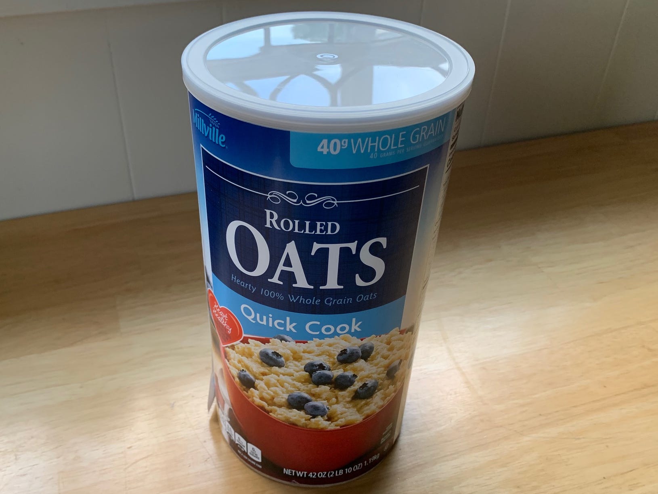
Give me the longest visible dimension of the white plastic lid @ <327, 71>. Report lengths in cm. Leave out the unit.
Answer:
14.2
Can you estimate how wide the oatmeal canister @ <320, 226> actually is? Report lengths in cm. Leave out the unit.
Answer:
11.8
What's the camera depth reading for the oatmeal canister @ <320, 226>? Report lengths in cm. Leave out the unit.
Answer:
41.7
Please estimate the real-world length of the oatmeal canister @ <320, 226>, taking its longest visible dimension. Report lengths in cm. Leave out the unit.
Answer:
23.5
